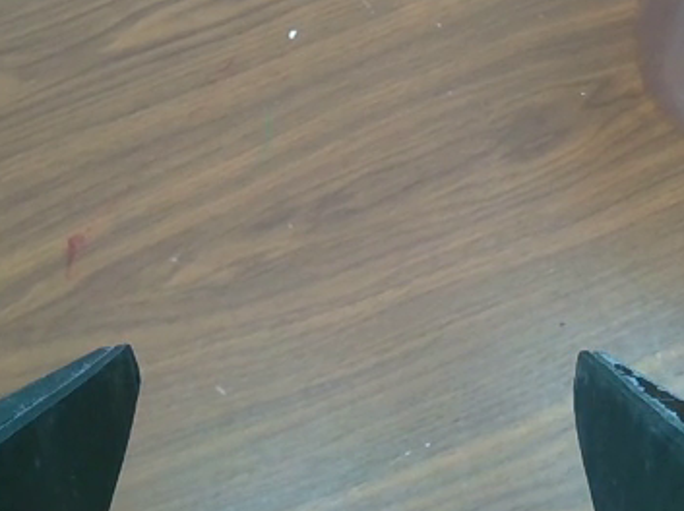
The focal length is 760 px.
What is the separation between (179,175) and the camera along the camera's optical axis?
430 millimetres

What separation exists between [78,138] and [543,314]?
0.947 feet

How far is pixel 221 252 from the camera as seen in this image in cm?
40.4

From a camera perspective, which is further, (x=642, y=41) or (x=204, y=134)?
(x=204, y=134)

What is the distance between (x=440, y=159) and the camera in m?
0.396

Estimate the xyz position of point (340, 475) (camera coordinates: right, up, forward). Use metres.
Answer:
(-0.001, -0.099, 0.343)

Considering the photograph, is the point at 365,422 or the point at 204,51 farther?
the point at 204,51

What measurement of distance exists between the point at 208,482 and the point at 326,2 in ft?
0.928

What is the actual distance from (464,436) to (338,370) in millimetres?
67

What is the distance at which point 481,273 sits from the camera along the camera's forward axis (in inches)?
14.41

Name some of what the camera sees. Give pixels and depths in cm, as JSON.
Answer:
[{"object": "table", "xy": [345, 122], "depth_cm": 41.9}]

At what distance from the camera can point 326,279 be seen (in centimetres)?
38.3

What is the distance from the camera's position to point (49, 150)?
458 mm

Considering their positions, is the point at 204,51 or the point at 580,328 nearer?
the point at 580,328

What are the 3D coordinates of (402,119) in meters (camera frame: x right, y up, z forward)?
(0.033, 0.075, 0.412)

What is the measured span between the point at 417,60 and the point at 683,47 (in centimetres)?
14.8

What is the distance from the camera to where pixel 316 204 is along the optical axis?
40.2 cm

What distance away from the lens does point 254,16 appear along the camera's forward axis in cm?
46.6
